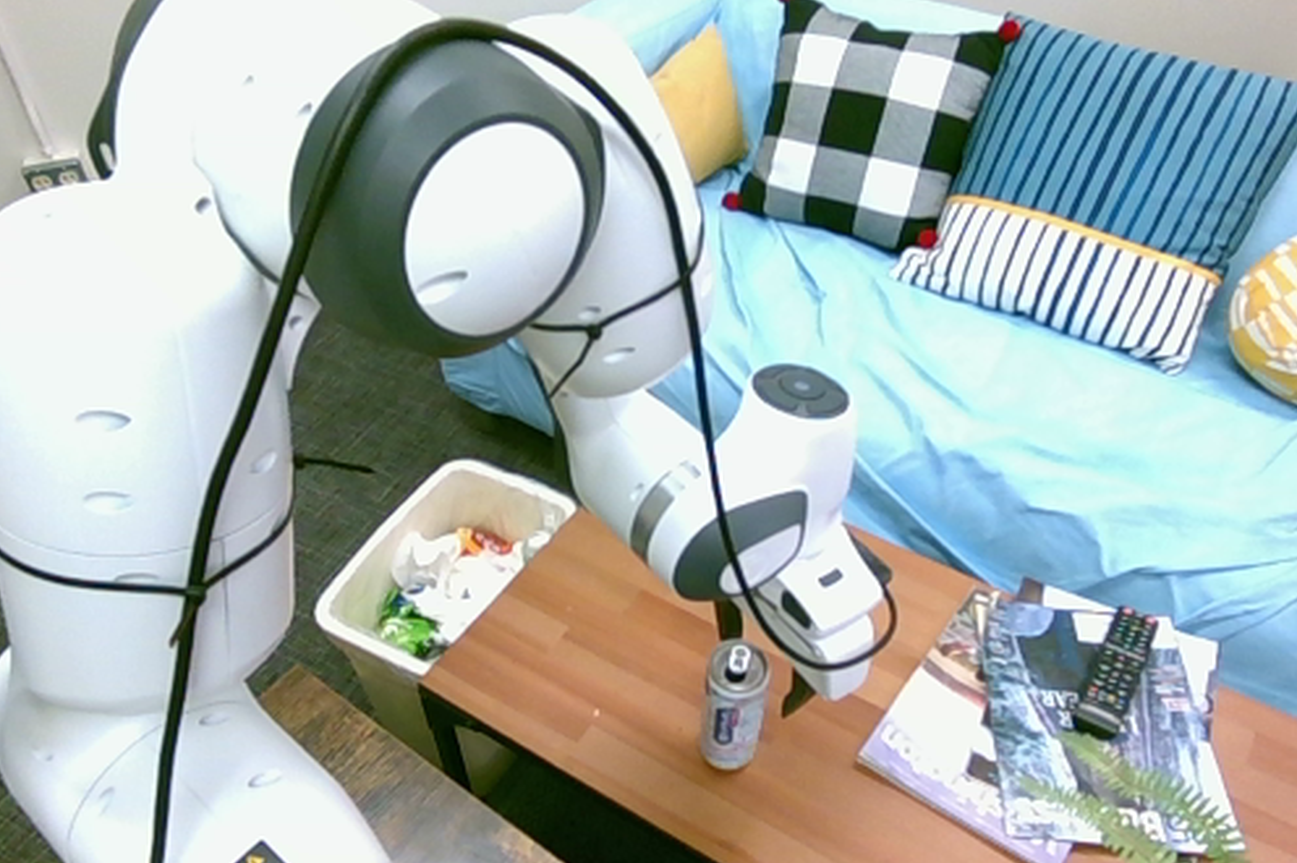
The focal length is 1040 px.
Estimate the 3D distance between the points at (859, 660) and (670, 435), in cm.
23.9
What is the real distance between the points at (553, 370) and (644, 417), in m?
0.21
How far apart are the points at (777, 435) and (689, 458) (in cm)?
6.2
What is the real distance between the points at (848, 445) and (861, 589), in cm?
12.2
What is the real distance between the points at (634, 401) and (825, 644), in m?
0.23
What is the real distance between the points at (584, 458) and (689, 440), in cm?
7.5
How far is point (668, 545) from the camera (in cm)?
68.7
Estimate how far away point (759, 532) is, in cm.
67.8
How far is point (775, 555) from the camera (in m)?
0.71
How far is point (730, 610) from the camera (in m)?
0.94
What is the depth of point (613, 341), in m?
0.49
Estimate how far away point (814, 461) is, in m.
0.70
